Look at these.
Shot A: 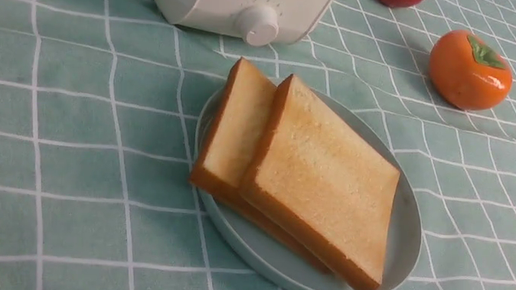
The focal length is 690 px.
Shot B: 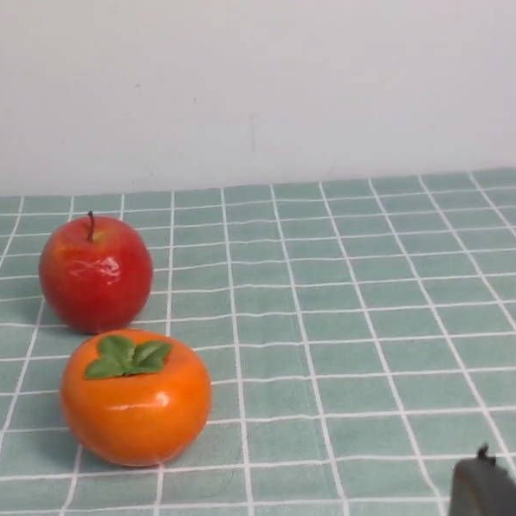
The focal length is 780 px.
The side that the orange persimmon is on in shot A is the right.
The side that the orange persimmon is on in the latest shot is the left.
